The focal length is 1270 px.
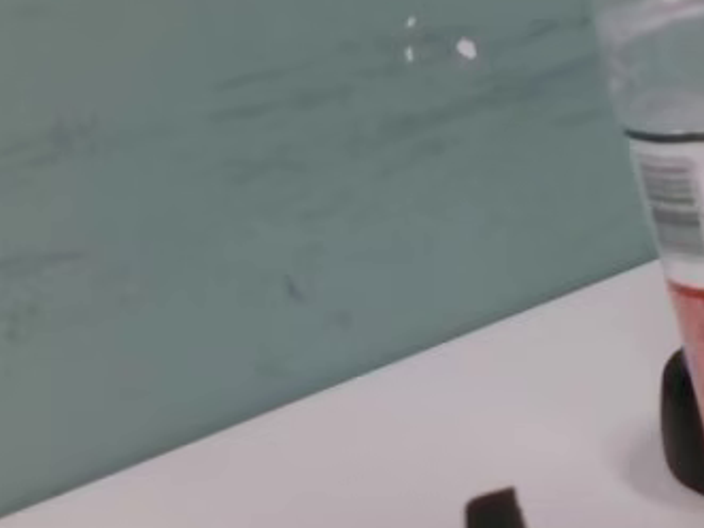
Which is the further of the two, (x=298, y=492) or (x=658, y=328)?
(x=658, y=328)

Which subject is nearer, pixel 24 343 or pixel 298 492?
pixel 298 492

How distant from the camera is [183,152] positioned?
537 mm

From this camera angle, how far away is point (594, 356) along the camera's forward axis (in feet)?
1.68

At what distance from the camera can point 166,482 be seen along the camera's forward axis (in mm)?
521

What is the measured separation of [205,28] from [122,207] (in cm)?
8.1

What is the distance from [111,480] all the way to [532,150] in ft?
0.76

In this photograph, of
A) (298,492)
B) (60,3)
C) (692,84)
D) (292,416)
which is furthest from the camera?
(292,416)

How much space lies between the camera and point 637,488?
397 millimetres

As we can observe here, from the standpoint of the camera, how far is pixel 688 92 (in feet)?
0.87

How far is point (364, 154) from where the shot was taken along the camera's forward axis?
0.56 meters

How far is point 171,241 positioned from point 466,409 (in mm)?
143

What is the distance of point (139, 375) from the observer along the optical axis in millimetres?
548

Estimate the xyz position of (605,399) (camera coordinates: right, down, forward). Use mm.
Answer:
(94, 50, 468)

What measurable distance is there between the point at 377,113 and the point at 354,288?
0.08 metres

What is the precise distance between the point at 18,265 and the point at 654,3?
1.083ft

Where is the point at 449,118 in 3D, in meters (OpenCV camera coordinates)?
(0.043, -0.065, 0.565)

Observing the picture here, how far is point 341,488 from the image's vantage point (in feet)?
1.52

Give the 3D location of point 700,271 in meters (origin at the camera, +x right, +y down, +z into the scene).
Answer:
(0.078, 0.002, 0.281)

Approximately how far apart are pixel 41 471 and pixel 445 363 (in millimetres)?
172

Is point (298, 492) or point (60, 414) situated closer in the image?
point (298, 492)

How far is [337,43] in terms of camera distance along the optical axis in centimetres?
54.6

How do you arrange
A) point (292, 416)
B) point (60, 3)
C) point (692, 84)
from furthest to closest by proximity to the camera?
1. point (292, 416)
2. point (60, 3)
3. point (692, 84)
